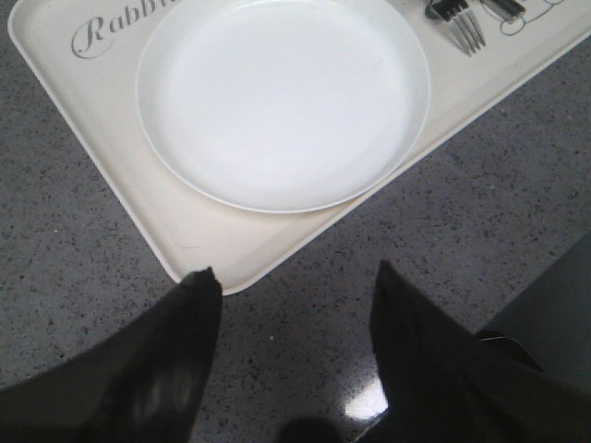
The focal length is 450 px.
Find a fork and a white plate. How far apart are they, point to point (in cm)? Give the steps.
Fork: pixel (471, 34), depth ≈ 32.3 cm
White plate: pixel (280, 105), depth ≈ 30.5 cm
Gap in the image plane ≈ 14.5 cm
Depth gap = 32.3 - 30.5 = 1.8 cm
Straight-line distance = √(gap in the image plane² + depth gap²) = √(14.5² + 1.8²) = 14.6 cm
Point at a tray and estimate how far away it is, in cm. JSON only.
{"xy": [80, 46], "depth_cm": 32.7}
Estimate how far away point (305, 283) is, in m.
0.262
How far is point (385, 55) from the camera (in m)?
0.315
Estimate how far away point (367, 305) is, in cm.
25.7
